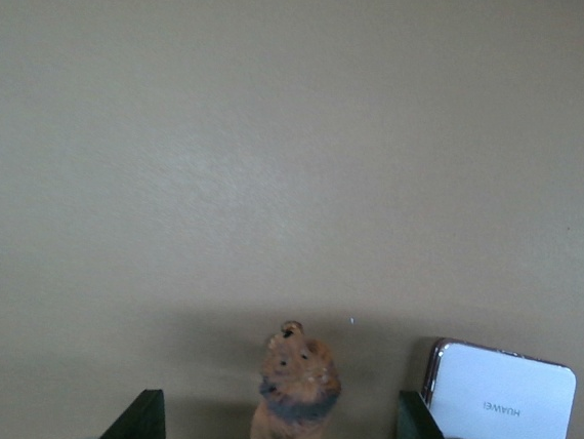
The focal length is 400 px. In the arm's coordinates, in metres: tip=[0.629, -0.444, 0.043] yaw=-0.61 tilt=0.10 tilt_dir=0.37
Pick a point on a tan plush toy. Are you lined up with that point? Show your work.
Tan plush toy: pixel (300, 386)
Where the gripper would land: (282, 399)
Offset right in the picture ≈ 0.006 m
Offset up in the picture ≈ 0.008 m
Picture right, in the arm's axes = (cos(yaw), sin(yaw)) = (cos(-0.61), sin(-0.61)) = (0.820, -0.573)
Picture up, in the arm's axes = (-sin(yaw), cos(yaw)) = (0.573, 0.820)
Move = offset right · picture right + offset up · picture up = 0.006 · (0.820, -0.573) + 0.008 · (0.573, 0.820) = (0.010, 0.003) m
New position = tip + move = (0.629, -0.444) + (0.010, 0.003) = (0.639, -0.441) m
Distance to move = √(0.010² + 0.003²) = 0.010 m
Lined up (within 0.02 m)? 0.010 < 0.02, so yes
